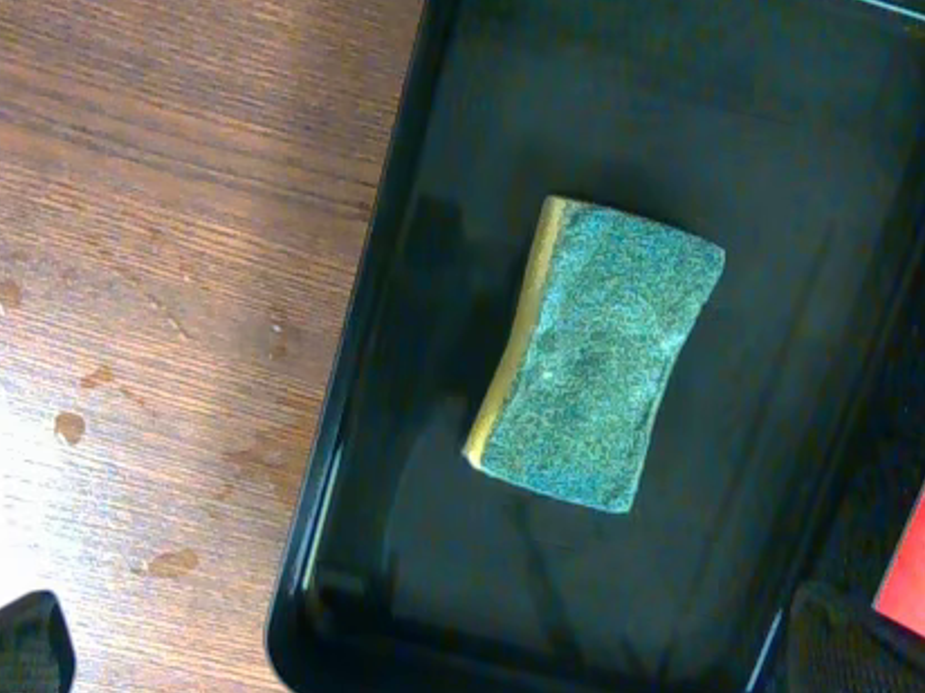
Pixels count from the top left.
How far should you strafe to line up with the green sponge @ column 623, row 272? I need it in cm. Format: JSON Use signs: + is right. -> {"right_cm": 6.0}
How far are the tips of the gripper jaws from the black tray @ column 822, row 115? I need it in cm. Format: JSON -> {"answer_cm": 23.2}
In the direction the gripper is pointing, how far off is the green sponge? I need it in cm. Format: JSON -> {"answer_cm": 14.9}
